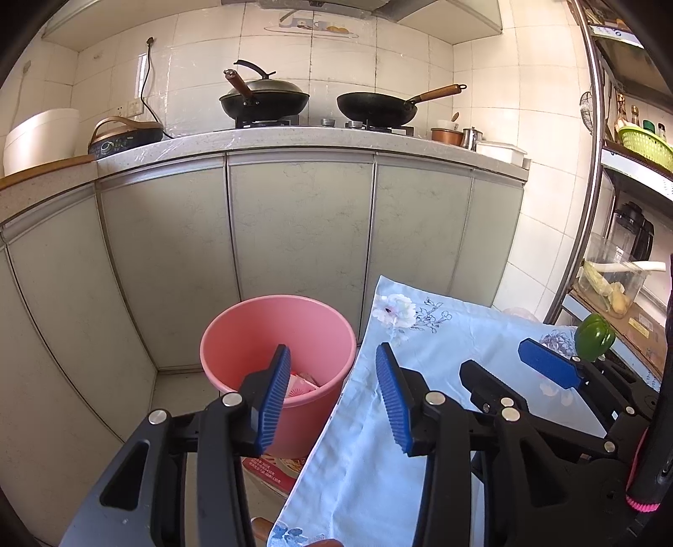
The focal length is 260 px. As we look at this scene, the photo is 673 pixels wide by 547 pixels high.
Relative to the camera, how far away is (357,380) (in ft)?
0.979

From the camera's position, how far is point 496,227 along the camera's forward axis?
0.931 m

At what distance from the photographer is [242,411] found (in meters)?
0.078

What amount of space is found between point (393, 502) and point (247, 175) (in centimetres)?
67.7

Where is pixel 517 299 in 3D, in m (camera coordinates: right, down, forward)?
(0.889, 0.064, 1.030)

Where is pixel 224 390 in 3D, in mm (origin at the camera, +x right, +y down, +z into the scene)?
(-128, 121, 266)

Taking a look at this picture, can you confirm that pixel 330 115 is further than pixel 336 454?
Yes

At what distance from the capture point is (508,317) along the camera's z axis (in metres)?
0.409

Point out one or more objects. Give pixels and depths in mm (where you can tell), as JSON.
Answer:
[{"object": "light blue flowered cloth", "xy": [422, 367]}, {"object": "pink bucket", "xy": [277, 337], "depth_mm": 479}, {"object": "red printed box", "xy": [273, 469], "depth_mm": 379}, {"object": "metal shelf rack", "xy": [597, 168]}]

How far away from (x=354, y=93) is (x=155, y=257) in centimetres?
83.4

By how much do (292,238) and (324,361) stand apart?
368mm

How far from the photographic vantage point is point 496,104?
85.9cm

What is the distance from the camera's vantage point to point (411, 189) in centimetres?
73.2

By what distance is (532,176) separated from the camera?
2.687ft

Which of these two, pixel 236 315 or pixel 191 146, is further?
pixel 191 146

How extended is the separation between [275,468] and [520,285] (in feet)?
4.000

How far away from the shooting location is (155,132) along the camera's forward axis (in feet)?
1.889

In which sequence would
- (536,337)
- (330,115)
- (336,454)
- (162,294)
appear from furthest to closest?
(330,115)
(162,294)
(536,337)
(336,454)
